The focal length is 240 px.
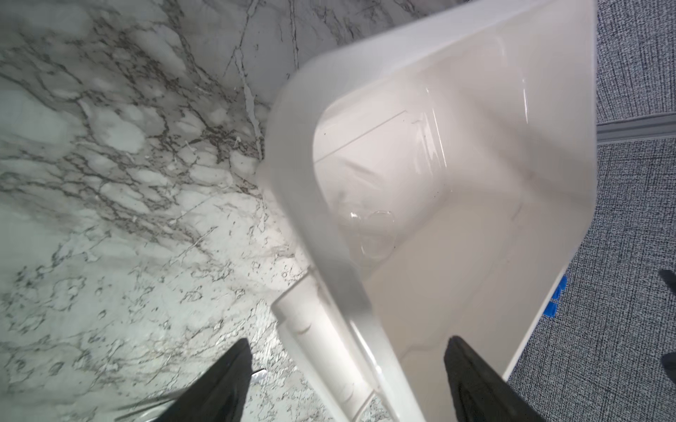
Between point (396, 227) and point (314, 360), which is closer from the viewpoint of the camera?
point (314, 360)

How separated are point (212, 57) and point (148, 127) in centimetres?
7.6

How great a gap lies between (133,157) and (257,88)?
0.115m

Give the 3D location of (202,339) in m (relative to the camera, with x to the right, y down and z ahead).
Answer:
(-0.135, 0.107, 0.219)

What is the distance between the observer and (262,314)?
0.813ft

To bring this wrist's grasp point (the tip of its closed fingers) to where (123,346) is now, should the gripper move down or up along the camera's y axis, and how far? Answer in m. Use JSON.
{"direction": "down", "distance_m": 0.046}

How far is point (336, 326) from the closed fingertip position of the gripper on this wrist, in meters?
0.029

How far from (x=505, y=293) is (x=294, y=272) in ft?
0.707

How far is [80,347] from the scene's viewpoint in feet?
0.573

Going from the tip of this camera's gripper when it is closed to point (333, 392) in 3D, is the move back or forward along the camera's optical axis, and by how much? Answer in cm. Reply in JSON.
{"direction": "forward", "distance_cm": 3.4}

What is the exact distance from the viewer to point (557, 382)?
1.927 ft

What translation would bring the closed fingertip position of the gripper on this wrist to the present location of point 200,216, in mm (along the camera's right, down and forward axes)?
(-129, -51, 114)

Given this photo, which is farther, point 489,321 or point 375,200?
point 375,200

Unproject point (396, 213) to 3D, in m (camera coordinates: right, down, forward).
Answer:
(0.070, -0.005, 0.336)

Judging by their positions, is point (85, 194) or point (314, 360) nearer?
point (314, 360)

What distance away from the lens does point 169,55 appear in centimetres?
18.6

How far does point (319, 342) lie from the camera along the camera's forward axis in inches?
4.71

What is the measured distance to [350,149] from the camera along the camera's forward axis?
0.281 m

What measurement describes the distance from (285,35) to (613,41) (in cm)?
56.8

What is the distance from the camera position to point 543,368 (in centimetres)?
61.3

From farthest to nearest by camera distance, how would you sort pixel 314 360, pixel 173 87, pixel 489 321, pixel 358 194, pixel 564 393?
pixel 564 393 > pixel 358 194 > pixel 489 321 > pixel 173 87 > pixel 314 360

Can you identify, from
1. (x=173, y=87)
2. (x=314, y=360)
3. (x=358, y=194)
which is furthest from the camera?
(x=358, y=194)

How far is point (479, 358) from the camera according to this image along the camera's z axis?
7.5 centimetres

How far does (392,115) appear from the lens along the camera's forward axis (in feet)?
1.014

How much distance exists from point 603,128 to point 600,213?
0.677 feet

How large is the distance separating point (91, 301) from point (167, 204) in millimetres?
82

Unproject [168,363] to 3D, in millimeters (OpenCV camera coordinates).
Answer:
(-157, 120, 206)
